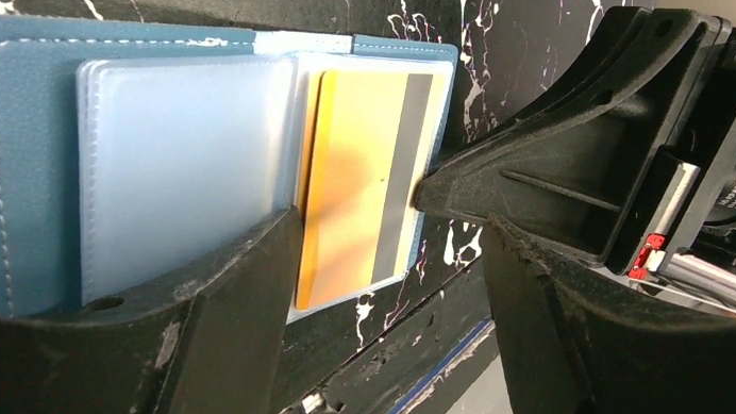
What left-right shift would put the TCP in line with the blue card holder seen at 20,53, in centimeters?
Just about 6.1 cm left.

